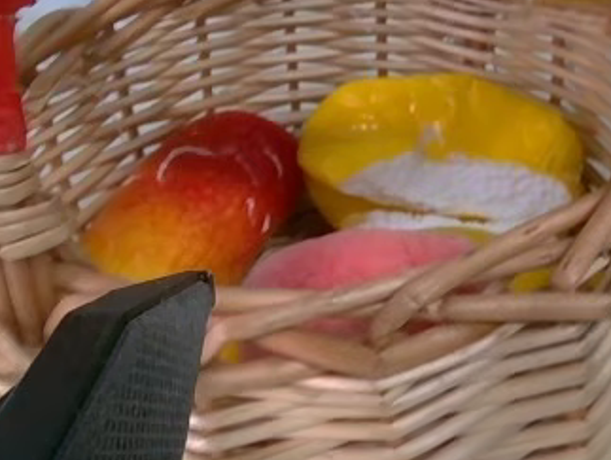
Q1. Estimate the real-world distance between the spot at pixel (97, 142) and the spot at pixel (21, 436). [cm] No need to be exact. Answer in JSON.
A1. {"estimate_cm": 20}

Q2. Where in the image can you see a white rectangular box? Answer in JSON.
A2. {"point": null}

Q3. Where in the image do you see the pink peach, and how far from the camera (in cm)? Answer in JSON.
A3. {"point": [356, 260], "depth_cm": 19}

Q4. Need depth of the spot at pixel (331, 375) from the camera. [cm] No need to be exact. Answer in JSON.
A4. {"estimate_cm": 13}

